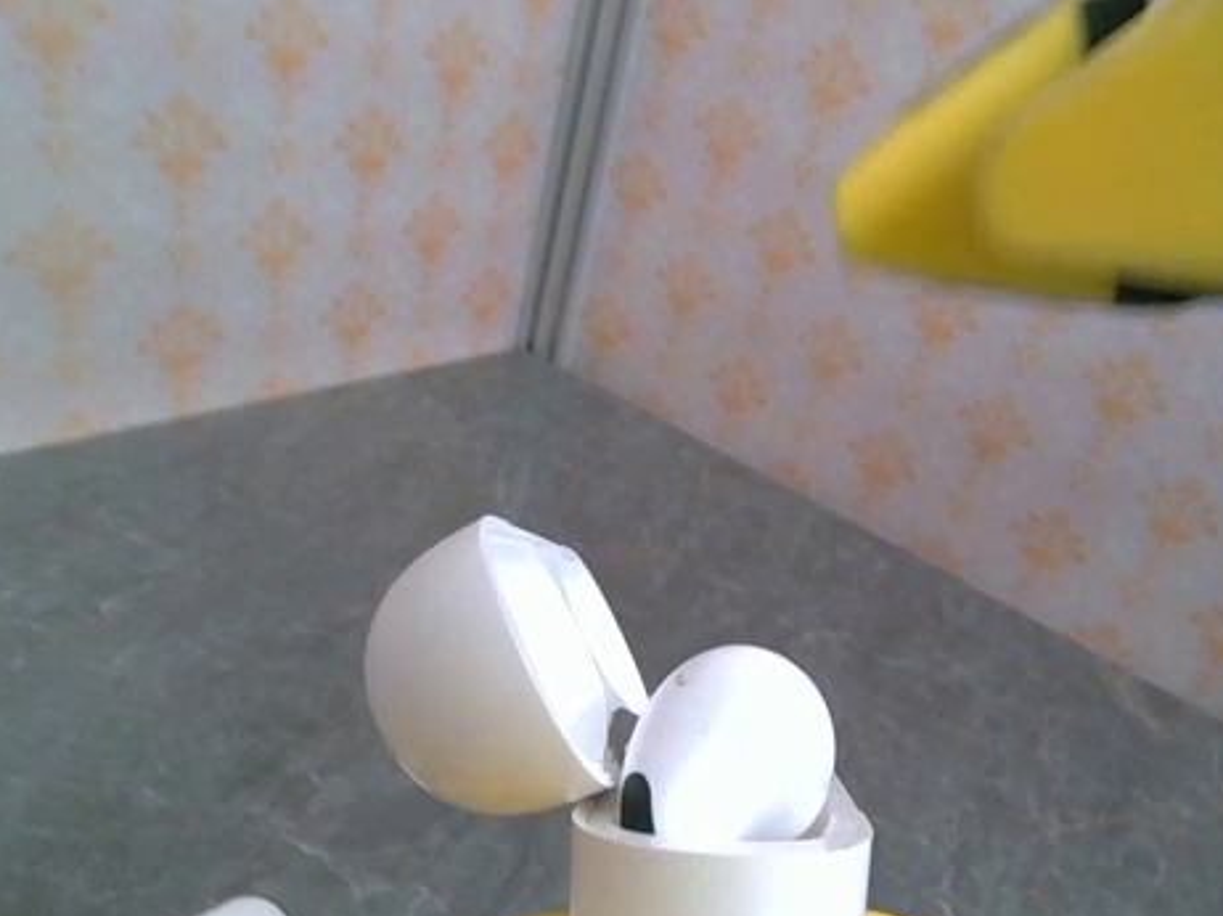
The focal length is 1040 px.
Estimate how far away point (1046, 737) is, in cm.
61.7
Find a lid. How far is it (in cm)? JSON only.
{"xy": [501, 671], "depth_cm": 6.6}
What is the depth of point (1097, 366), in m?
0.71
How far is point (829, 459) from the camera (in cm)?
84.7
